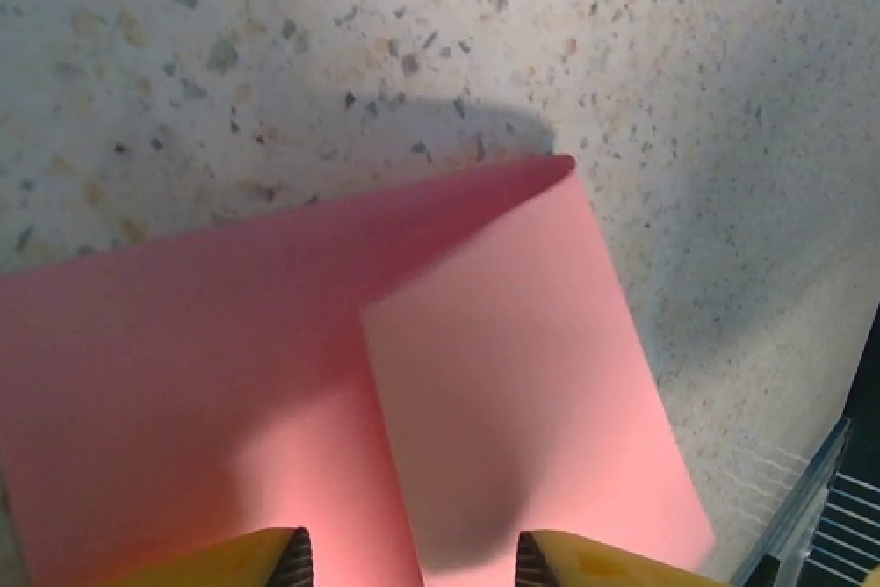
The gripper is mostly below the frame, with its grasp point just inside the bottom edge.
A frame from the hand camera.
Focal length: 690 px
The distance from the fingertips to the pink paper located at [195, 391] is 4 cm.
